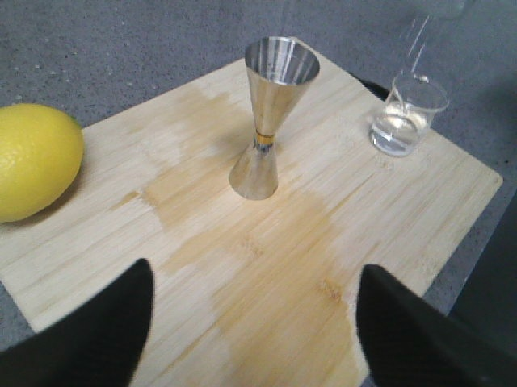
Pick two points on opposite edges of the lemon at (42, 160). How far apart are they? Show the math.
Actual span ≈ 6.8 cm
Edges: (42, 105), (42, 209)
Span in the image = 209 - 105 = 104 px
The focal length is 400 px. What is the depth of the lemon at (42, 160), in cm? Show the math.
Depth = focal length · actual span / span in the image = 400 · 6.8 / 104 = 26.2 cm
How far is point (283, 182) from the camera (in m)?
0.338
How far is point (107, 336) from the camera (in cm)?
8.4
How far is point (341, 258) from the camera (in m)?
0.298
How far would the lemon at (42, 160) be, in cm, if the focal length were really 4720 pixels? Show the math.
Depth = focal length · actual span / span in the image = 4720 · 6.8 / 104 = 308.6 cm
